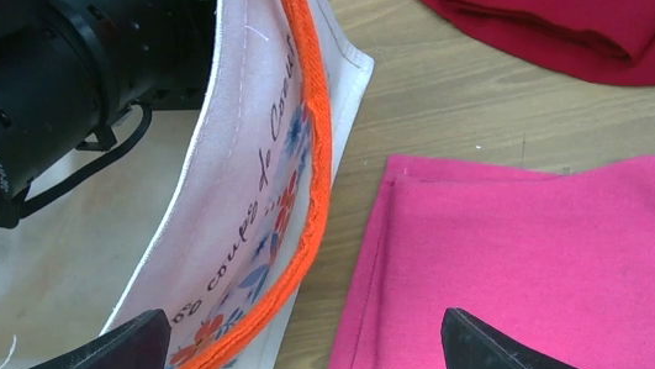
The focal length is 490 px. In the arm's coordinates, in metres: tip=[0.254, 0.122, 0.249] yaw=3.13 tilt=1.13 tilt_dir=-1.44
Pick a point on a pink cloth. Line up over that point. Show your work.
Pink cloth: at (587, 267)
Where the gripper would land: (398, 351)
Error right in the picture: about 0.127 m
Error up in the picture: about 0.051 m
Picture right, in the arm's axes = (cos(yaw), sin(yaw)) = (cos(3.13), sin(3.13)) = (-1.000, 0.012)
Picture up, in the arm's axes = (-sin(yaw), cos(yaw)) = (-0.012, -1.000)
Move = error right * picture right + error up * picture up = 0.127 * (-1.000, 0.012) + 0.051 * (-0.012, -1.000) = (-0.128, -0.049) m
Target = tip + move = (0.254, 0.122) + (-0.128, -0.049) = (0.126, 0.073) m
Length of the move = sqrt((-0.128)^2 + (-0.049)^2) = 0.137 m
Already lined up (within 0.02 m)? 0.137 >= 0.02, so no
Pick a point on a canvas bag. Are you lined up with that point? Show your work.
Canvas bag: at (17, 293)
Where the gripper would land: (398, 351)
Error right in the picture: about -0.213 m
Error up in the picture: about 0.035 m
Picture right, in the arm's axes = (cos(yaw), sin(yaw)) = (cos(3.13), sin(3.13)) = (-1.000, 0.012)
Picture up, in the arm's axes = (-sin(yaw), cos(yaw)) = (-0.012, -1.000)
Move = error right * picture right + error up * picture up = -0.213 * (-1.000, 0.012) + 0.035 * (-0.012, -1.000) = (0.213, -0.038) m
Target = tip + move = (0.254, 0.122) + (0.213, -0.038) = (0.467, 0.084) m
Length of the move = sqrt(0.213^2 + (-0.038)^2) = 0.216 m
Lined up (within 0.02 m)? 0.216 >= 0.02, so no
